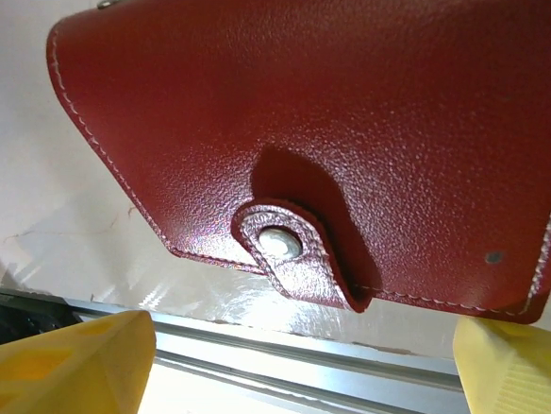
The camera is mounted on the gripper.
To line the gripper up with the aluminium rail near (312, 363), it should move 0.4 centimetres right and 6.0 centimetres down.
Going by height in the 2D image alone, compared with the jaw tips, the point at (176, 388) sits lower.
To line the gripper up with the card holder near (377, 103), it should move 1.0 centimetres right and 6.0 centimetres up.
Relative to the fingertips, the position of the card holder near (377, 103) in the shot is higher.
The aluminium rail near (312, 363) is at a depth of 15.6 centimetres.
